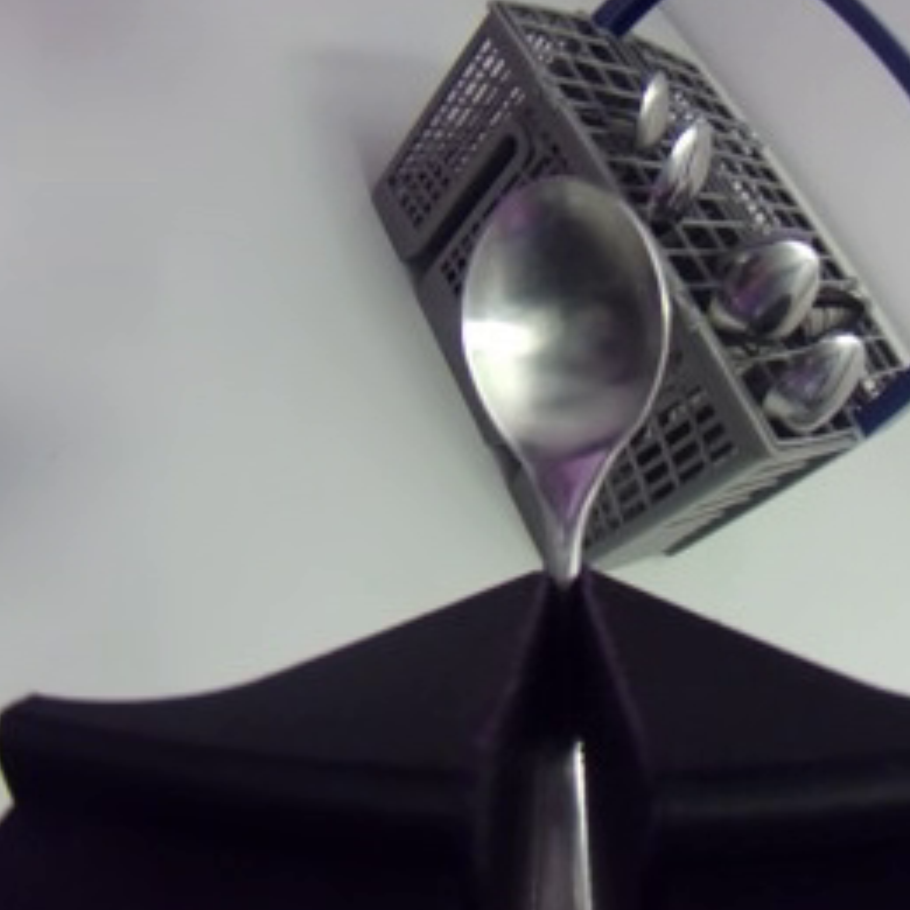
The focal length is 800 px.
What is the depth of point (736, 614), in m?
0.371
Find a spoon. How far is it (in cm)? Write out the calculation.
Position in the image: (561, 316)
Opposite edges: (474, 381), (659, 381)
Size in the image = 659 - 474 = 185 px
Actual size ~ 2.6 cm
Distance from the camera = focal length * actual size / size in the image = 800 * 2.6 / 185 = 11.2 cm
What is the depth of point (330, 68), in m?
0.413
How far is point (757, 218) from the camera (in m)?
0.334
